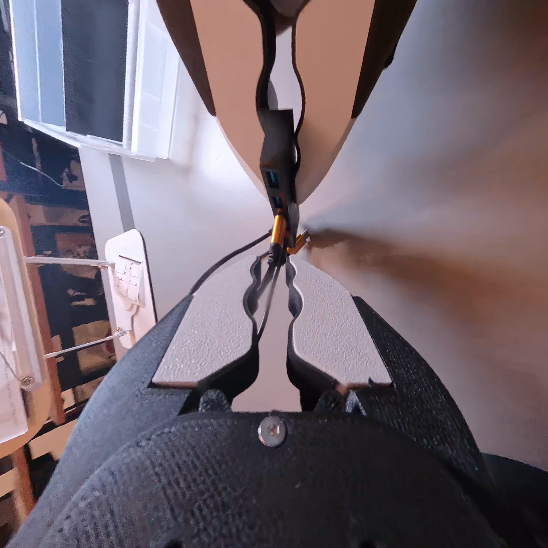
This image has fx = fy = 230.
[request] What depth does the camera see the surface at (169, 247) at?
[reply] The z-distance from the camera to the surface at (169, 247) is 35.3 centimeters.
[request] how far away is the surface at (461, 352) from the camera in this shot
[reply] From where the picture was taken, the surface at (461, 352) is about 16.0 centimeters away.
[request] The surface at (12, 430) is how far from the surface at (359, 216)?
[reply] A straight line from the surface at (359, 216) to the surface at (12, 430) would be 44.4 centimeters long.
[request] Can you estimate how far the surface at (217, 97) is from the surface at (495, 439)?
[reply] Measured point to point, the surface at (495, 439) and the surface at (217, 97) are 26.4 centimeters apart.
